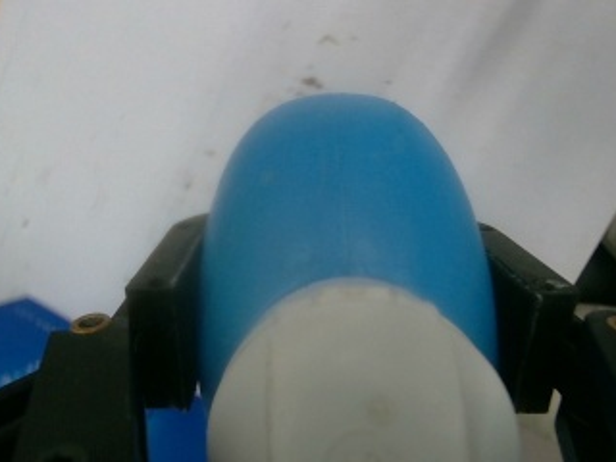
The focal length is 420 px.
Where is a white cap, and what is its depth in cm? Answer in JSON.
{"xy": [360, 384], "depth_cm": 5.4}
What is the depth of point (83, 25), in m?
0.33
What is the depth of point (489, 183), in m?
0.30
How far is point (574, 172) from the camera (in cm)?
29.5
